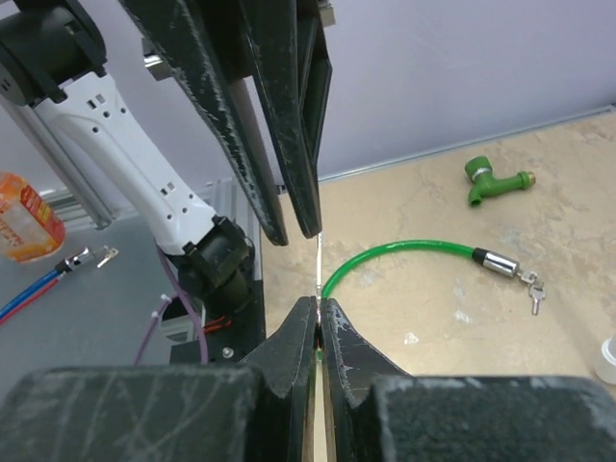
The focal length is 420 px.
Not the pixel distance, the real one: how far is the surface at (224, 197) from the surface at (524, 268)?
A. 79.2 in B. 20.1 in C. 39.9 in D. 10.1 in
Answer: B.
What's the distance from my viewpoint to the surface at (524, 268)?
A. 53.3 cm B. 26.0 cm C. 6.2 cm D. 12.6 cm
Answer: A.
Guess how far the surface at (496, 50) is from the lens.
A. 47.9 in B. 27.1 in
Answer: B.
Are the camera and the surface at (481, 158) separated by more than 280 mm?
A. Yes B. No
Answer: A.
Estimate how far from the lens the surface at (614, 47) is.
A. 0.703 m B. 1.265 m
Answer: A.
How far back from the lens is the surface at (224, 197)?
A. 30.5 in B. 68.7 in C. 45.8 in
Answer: A.
